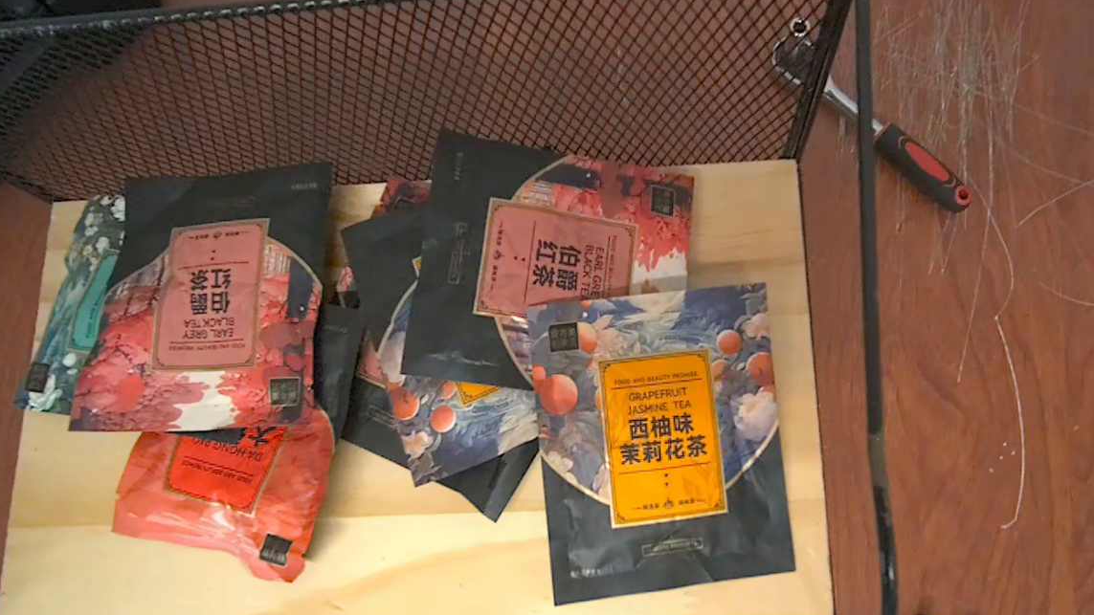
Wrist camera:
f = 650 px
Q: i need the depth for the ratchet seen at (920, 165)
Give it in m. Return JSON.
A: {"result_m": 0.392}
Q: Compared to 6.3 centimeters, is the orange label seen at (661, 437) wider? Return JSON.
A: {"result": false}
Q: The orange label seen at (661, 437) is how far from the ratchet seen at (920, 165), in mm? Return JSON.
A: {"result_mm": 274}
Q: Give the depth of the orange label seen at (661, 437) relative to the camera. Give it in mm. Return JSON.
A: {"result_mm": 214}
